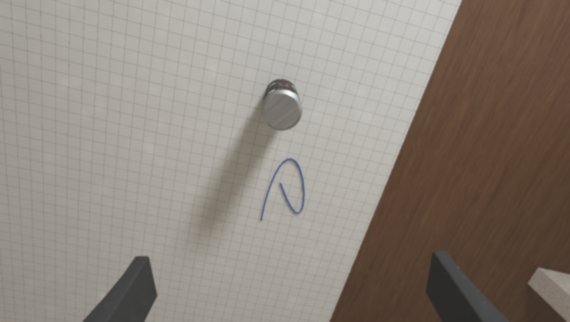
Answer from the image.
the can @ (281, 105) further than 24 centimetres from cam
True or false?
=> True
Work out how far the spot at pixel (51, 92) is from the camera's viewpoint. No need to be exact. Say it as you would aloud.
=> Fifty-one centimetres
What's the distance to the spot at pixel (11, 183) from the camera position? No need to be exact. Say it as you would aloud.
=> Fifty-seven centimetres
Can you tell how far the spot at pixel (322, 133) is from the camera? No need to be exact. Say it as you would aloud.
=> Fifty-five centimetres
